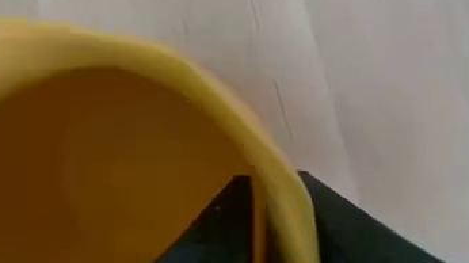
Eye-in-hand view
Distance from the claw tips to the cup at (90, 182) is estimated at 75 millimeters.
